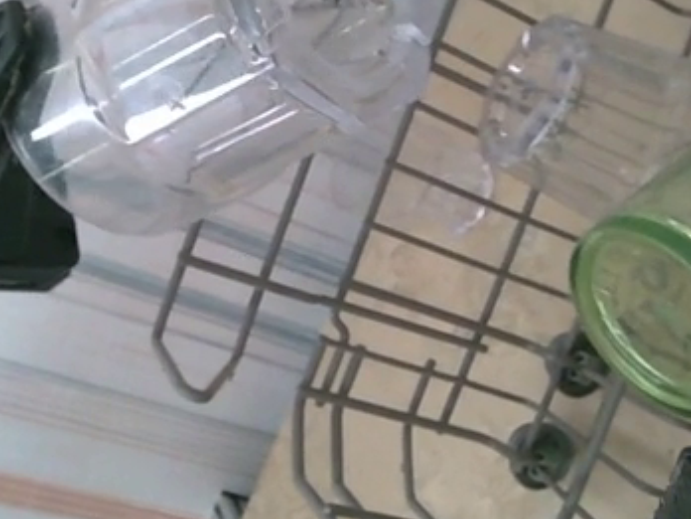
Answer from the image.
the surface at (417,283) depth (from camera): 60.9 centimeters
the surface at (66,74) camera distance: 18.3 centimeters
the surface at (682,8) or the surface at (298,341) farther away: the surface at (298,341)
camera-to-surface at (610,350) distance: 23.8 centimeters
